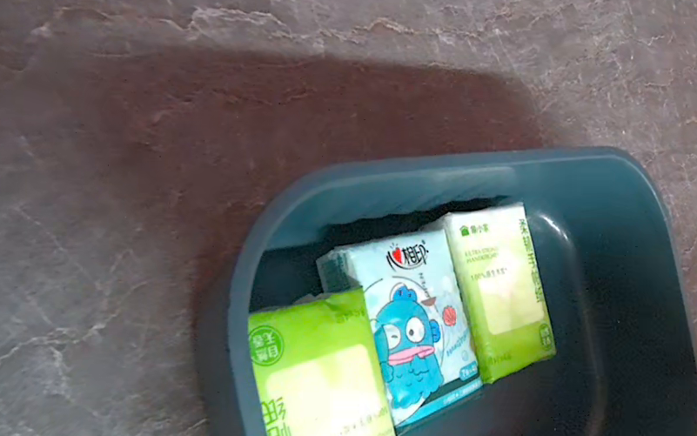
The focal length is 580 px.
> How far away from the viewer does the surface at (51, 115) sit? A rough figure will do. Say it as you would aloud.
two hundred twenty millimetres
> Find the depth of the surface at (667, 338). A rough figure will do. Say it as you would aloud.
two hundred ninety-three millimetres
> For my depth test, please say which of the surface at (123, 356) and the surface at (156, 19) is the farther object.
the surface at (156, 19)
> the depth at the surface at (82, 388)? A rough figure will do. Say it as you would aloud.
two hundred five millimetres
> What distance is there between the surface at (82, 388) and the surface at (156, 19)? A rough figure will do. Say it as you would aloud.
one hundred twenty-four millimetres
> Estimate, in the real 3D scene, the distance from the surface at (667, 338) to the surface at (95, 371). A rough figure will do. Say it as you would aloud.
two hundred sixty-nine millimetres
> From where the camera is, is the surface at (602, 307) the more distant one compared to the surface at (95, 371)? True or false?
true
